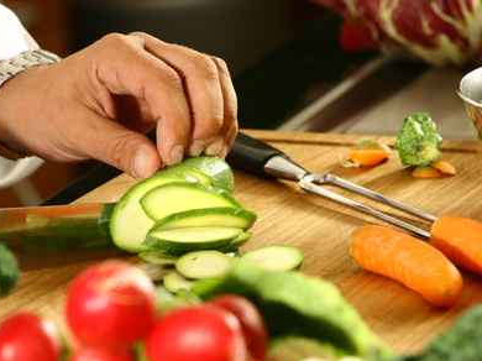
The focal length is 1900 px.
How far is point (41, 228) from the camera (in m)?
1.211
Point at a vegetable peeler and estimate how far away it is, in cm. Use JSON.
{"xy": [314, 182], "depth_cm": 129.5}
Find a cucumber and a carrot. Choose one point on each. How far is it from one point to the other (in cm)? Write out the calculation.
Cucumber: at (208, 219), depth ≈ 117.2 cm
Carrot: at (407, 262), depth ≈ 113.3 cm
Difference in the image plane ≈ 12.1 cm
Depth difference = 117.2 − 113.3 = 3.9 cm
Straight-line distance = √(difference in the image plane² + depth difference²) = √(12.1² + 3.9²) = 12.7 cm
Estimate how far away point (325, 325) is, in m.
0.855
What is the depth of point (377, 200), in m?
1.261
